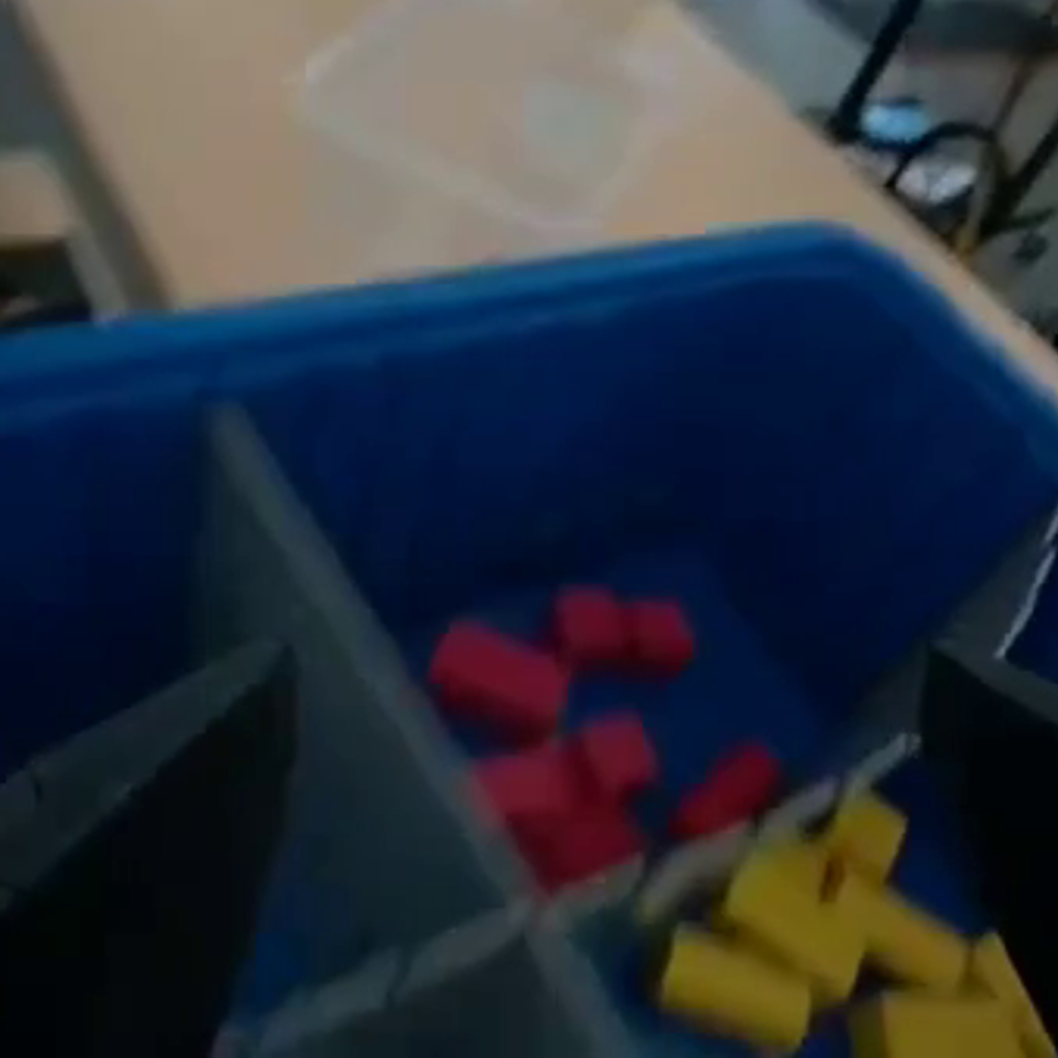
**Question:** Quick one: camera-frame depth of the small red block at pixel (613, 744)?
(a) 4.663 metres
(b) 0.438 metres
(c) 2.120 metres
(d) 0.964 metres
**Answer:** (b) 0.438 metres

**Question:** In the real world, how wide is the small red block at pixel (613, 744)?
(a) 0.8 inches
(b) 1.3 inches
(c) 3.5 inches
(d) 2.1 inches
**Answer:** (b) 1.3 inches

